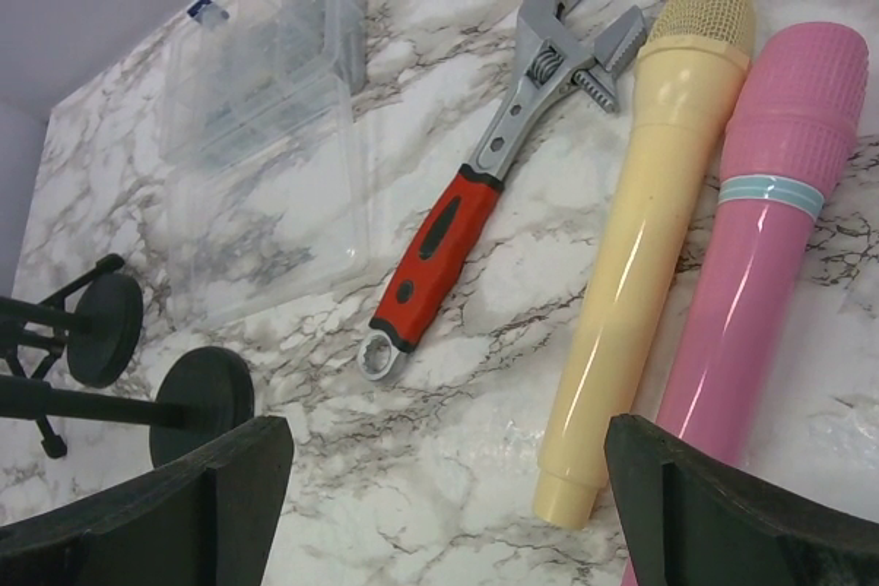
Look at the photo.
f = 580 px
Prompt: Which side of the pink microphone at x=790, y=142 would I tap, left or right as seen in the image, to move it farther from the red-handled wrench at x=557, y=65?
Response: left

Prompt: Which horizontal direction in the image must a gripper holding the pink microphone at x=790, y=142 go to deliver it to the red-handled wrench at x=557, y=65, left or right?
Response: left

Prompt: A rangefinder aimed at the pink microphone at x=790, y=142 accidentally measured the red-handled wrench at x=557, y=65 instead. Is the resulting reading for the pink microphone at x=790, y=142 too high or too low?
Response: too high

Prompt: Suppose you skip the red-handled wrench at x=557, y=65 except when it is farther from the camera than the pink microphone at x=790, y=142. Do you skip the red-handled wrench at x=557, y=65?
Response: no

